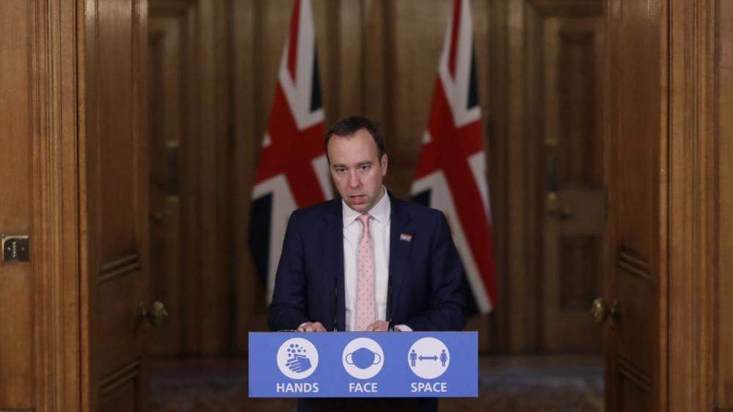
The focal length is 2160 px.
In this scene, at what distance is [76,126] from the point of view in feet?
18.9

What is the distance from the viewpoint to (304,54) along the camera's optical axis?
1159 centimetres

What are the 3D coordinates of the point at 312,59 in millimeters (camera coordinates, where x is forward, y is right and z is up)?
(11594, -292, 785)

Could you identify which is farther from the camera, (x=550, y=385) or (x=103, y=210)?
(x=550, y=385)

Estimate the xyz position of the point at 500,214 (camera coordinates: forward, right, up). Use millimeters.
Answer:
(12336, 768, -50)

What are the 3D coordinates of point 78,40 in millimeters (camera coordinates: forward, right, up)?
(5746, -768, 442)

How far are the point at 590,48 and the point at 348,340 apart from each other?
793cm

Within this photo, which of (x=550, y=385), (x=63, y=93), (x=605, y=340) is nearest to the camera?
(x=63, y=93)

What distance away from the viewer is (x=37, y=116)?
227 inches

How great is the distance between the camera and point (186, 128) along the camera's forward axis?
479 inches

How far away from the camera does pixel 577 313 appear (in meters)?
12.4

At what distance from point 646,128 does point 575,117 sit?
631cm

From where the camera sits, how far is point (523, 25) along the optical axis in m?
12.2

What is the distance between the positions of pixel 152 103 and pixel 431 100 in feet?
5.17

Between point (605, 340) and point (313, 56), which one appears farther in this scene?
point (313, 56)

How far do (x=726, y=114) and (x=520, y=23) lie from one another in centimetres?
645

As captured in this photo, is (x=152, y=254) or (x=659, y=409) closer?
(x=659, y=409)

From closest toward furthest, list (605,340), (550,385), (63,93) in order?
(63,93) < (605,340) < (550,385)

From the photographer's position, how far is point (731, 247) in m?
5.80

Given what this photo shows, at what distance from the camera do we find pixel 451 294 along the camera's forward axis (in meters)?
5.81

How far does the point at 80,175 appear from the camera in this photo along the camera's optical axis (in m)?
5.77

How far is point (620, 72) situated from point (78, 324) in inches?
74.7

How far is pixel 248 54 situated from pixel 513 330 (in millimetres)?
2203
